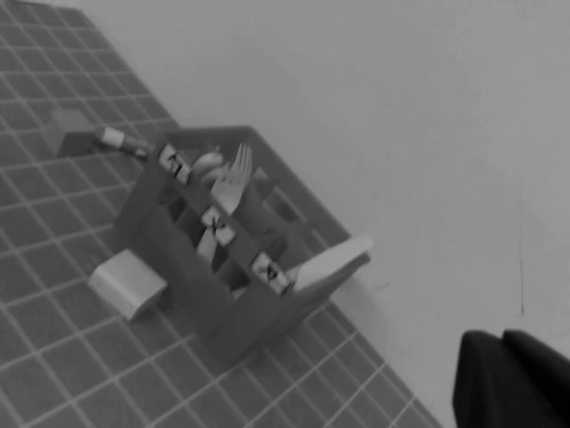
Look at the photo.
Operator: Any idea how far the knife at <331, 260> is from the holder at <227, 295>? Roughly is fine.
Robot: 9 centimetres
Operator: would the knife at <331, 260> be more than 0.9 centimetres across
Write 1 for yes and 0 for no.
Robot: 1
